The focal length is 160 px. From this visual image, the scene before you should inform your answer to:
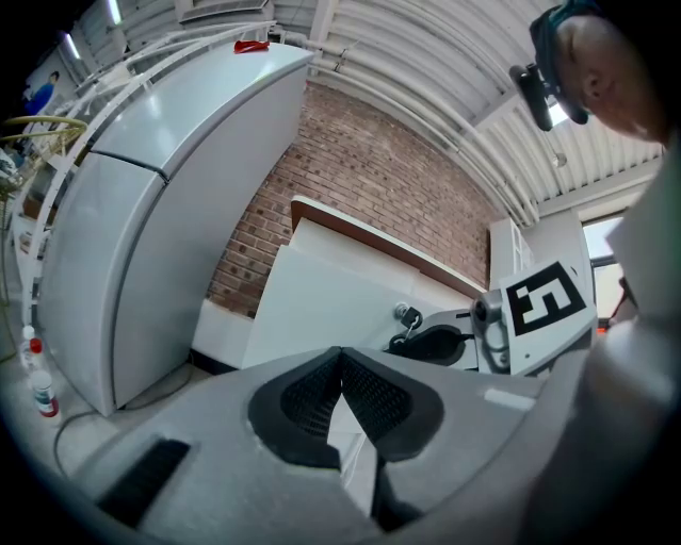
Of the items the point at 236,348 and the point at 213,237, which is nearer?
the point at 213,237

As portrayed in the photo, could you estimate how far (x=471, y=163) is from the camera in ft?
4.52

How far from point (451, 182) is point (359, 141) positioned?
1080mm

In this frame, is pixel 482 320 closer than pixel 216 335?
Yes

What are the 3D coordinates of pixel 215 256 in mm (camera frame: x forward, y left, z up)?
(636, 580, 74)

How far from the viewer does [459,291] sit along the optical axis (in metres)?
0.44

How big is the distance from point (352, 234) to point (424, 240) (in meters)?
1.03

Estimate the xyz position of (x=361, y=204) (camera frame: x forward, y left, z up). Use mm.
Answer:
(1014, -142, 451)

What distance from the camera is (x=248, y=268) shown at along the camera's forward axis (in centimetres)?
78.2

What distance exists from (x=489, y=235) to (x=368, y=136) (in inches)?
70.18

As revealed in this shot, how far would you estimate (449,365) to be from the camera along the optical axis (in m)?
0.12

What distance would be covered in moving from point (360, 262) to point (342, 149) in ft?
3.68

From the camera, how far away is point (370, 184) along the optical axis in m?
1.05

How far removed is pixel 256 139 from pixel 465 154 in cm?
217.8

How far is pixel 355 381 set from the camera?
0.09 meters

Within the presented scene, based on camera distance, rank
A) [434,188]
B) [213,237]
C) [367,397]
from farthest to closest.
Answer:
[434,188] > [213,237] > [367,397]

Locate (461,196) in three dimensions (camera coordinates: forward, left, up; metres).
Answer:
(1.409, -1.331, 0.828)

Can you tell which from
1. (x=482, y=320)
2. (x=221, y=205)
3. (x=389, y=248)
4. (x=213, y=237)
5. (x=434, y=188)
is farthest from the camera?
(x=434, y=188)

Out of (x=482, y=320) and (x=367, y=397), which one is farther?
(x=482, y=320)

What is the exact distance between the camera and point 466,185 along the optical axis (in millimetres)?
1484

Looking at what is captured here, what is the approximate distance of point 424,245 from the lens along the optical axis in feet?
3.74

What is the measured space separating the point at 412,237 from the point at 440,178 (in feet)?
2.87

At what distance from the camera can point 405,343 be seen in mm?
165
